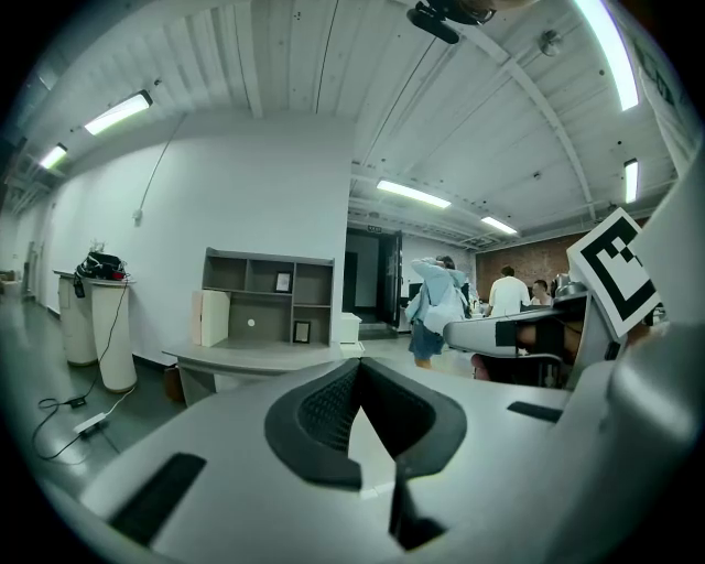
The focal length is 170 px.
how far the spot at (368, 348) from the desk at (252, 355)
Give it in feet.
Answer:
8.4 feet
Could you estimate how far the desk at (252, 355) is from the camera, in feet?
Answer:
2.6 feet
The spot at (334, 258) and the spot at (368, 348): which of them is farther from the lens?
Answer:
The spot at (368, 348)
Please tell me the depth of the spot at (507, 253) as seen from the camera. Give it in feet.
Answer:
12.7 feet
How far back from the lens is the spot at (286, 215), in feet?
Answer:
3.8 feet
